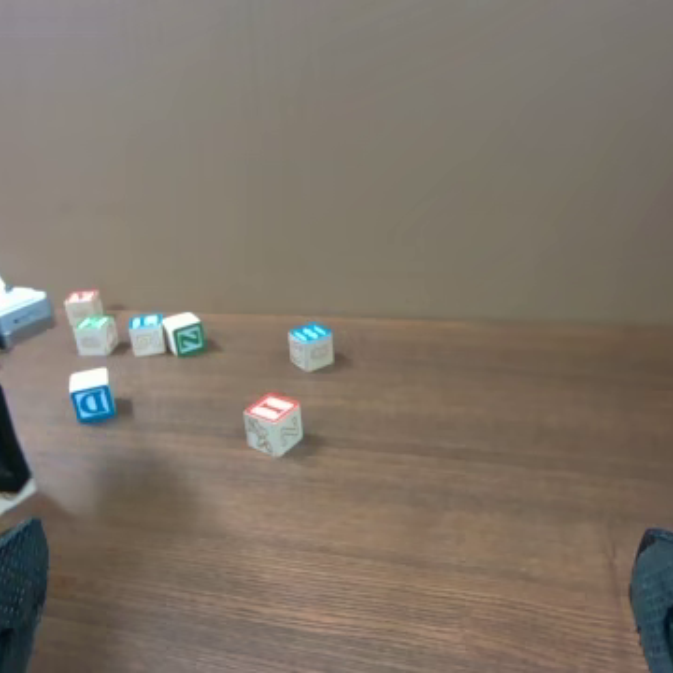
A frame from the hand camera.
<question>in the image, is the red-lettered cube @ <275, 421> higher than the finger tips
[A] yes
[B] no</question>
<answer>A</answer>
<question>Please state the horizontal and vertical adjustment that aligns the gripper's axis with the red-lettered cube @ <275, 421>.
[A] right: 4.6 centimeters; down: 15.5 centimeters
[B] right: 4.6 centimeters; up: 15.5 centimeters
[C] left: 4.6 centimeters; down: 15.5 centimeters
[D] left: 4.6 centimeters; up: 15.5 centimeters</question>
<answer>C</answer>
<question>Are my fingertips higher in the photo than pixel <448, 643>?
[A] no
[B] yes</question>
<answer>B</answer>
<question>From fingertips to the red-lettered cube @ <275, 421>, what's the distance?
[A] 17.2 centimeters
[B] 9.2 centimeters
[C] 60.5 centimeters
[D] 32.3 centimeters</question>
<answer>D</answer>
